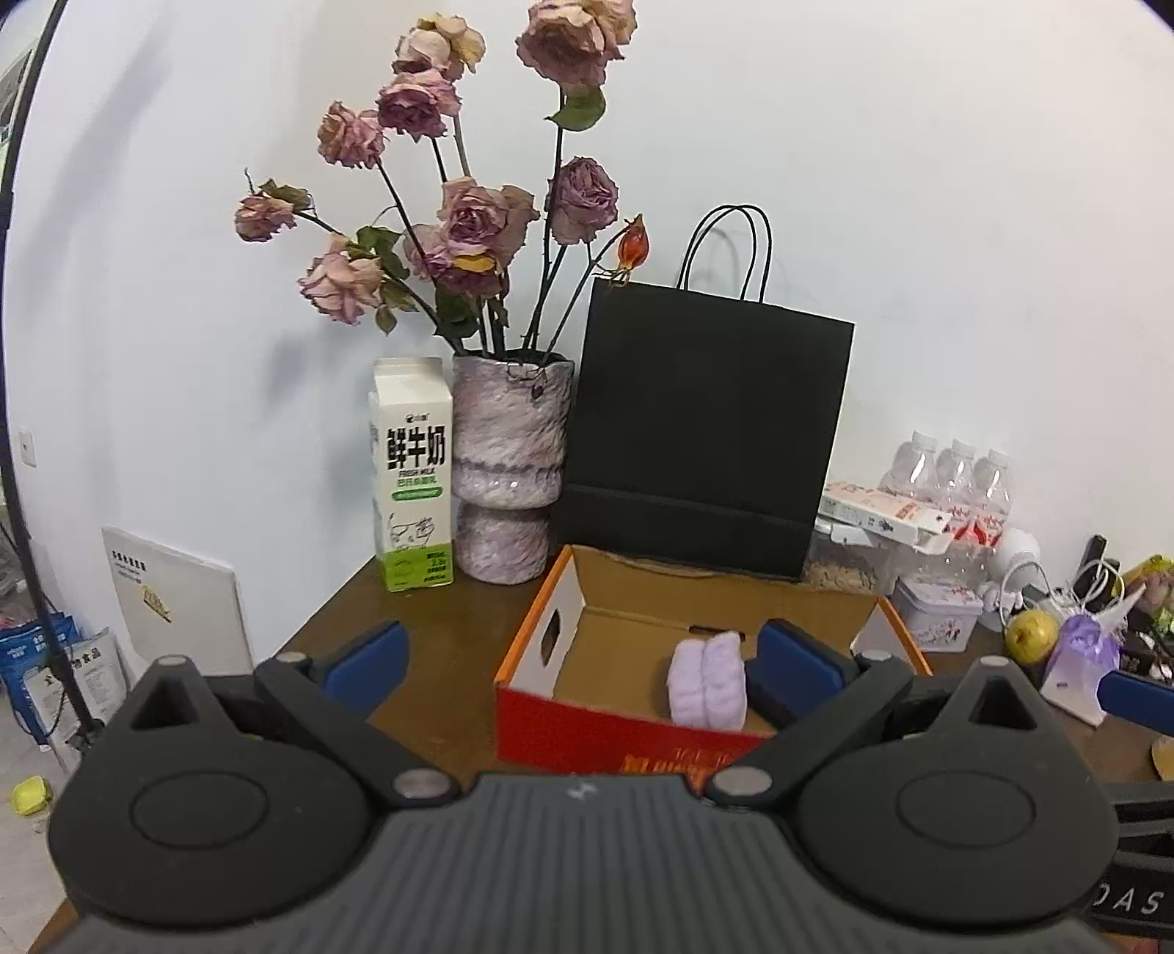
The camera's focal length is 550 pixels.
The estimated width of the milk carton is eight centimetres.
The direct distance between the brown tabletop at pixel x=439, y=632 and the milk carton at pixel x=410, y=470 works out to sixteen centimetres.
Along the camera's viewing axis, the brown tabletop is forty-nine centimetres out.
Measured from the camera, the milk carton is fifty-one centimetres away.
